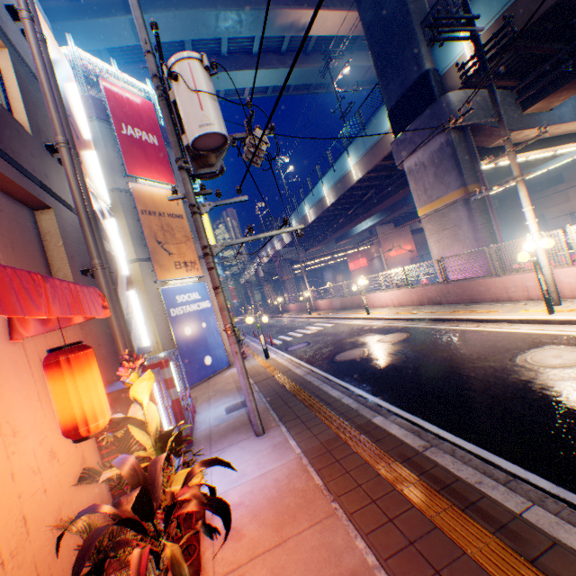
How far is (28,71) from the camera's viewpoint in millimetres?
5824

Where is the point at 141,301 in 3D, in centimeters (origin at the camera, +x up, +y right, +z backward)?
(-52, -588, -1158)

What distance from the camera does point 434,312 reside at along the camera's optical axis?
13023 mm

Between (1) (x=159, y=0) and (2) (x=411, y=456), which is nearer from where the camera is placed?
(2) (x=411, y=456)

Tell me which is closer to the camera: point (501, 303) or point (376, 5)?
point (501, 303)

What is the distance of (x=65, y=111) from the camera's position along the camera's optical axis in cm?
627

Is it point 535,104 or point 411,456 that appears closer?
point 411,456

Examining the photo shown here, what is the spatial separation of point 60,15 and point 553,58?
27281 millimetres

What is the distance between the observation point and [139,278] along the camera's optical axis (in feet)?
38.2

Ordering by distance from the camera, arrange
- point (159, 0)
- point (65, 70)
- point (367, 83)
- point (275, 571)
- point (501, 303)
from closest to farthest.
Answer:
point (275, 571)
point (65, 70)
point (501, 303)
point (159, 0)
point (367, 83)

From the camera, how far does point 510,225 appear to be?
176 ft

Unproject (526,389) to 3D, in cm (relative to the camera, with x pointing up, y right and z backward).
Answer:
(-188, 444, -535)

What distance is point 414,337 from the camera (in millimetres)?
10773

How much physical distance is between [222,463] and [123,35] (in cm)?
2783

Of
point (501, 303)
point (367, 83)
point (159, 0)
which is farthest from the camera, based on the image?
point (367, 83)

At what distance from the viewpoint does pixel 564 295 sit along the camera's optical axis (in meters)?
9.24

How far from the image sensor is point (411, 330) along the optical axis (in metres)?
11.9

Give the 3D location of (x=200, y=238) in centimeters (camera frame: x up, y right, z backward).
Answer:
(106, -189, -621)

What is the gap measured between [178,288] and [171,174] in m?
5.88

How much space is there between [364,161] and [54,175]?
1889 centimetres

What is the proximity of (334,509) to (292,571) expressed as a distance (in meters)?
0.84

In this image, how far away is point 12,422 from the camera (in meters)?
2.78

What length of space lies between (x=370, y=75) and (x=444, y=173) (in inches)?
994
